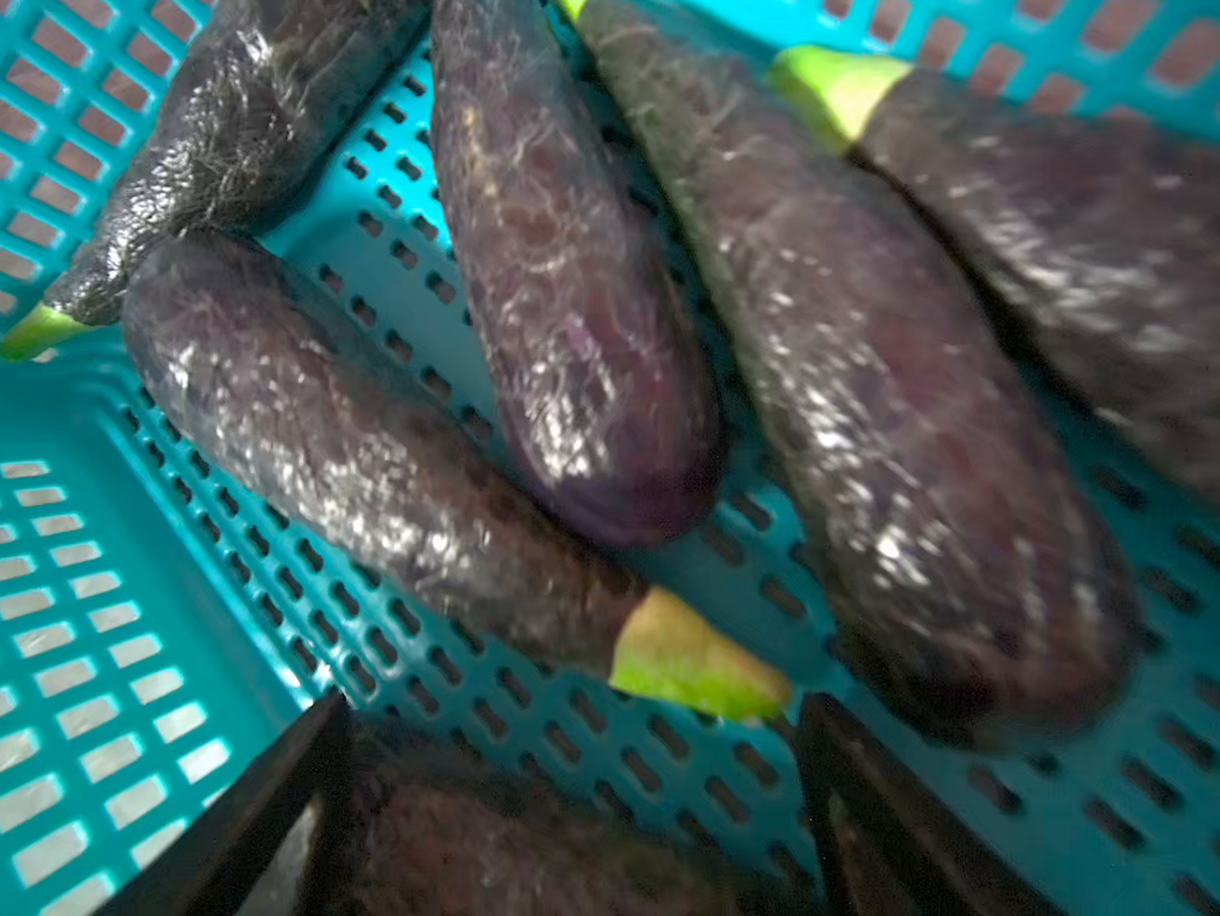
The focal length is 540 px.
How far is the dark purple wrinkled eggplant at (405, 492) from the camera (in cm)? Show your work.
True size ≈ 13.8 cm
Edges: (137, 271), (652, 696)
Apparent size = sqrt((652 - 137)^2 + (696 - 271)^2) = 668 px
Distance from the camera = focal length * true size / apparent size = 540 * 13.8 / 668 = 11.2 cm
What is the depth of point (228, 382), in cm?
11.0
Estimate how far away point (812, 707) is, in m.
0.089
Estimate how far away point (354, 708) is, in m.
0.133
